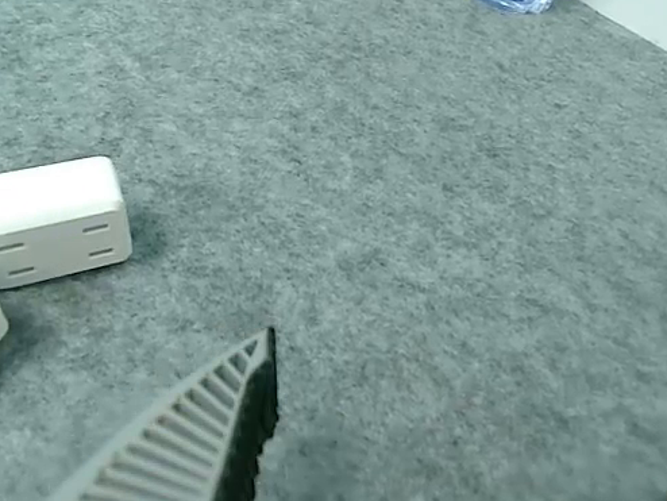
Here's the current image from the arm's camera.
I need the actual distance from the spot at pixel (359, 355) to the spot at pixel (254, 309), not the on-screen one.
~36 mm
From this vantage point, how far off is the spot at pixel (153, 338)?
Estimated at 178 mm.
Checking: how far is the spot at pixel (214, 0) from my camera right now?
Approximately 297 mm.
How far does the spot at pixel (303, 500) lie from the point of view of this shot?
I'd estimate 158 mm.
is the spot at pixel (254, 309) closer than 330 mm to the camera
Write 1 for yes and 0 for no.
1
distance from camera to the spot at pixel (359, 355)?
The spot at pixel (359, 355) sits about 187 mm away.
What depth would a depth sensor at the camera report for the spot at pixel (176, 351)?
Its depth is about 176 mm.
what depth is the spot at pixel (386, 389) at
It's 182 mm away.
